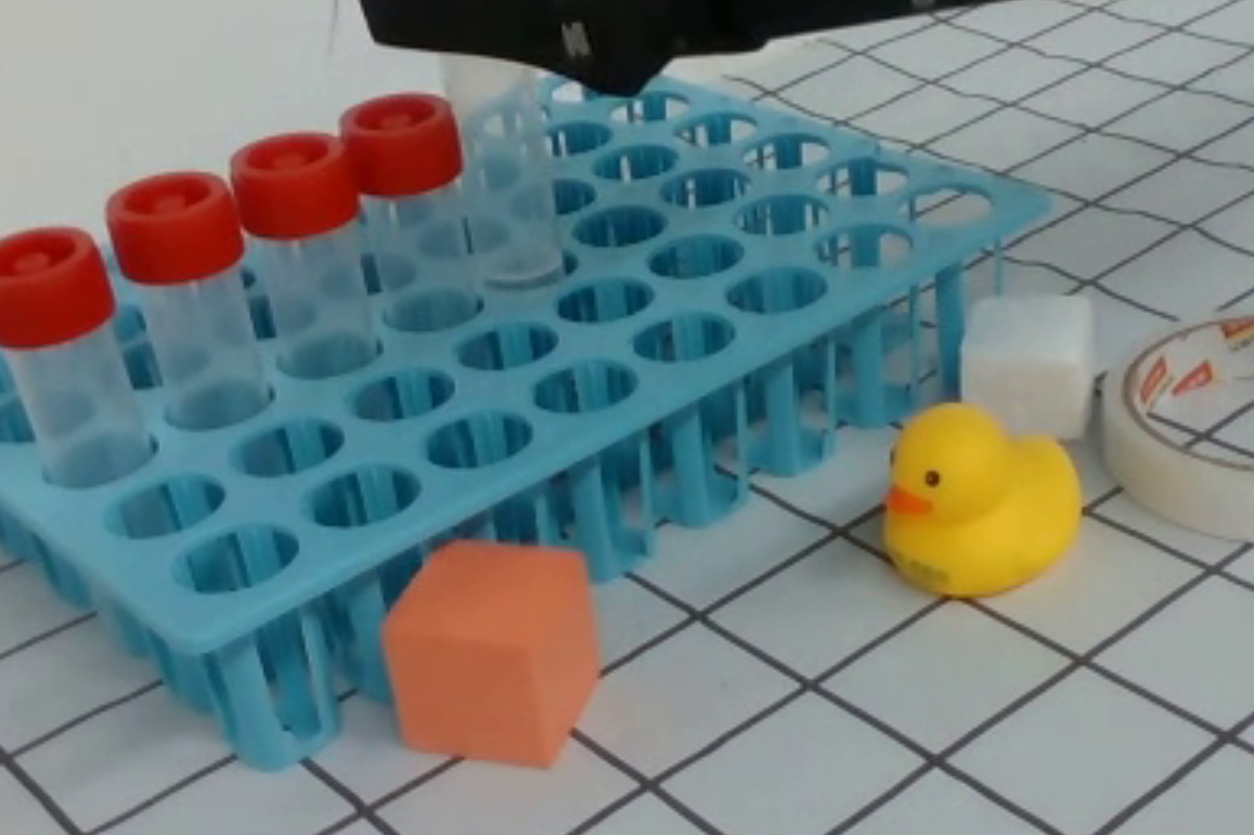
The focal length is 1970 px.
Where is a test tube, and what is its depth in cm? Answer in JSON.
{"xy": [43, 297], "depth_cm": 44.7}
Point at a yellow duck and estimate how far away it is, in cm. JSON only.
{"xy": [982, 514], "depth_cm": 47.4}
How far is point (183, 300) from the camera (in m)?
0.469
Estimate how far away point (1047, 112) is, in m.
0.749
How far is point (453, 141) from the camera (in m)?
0.505
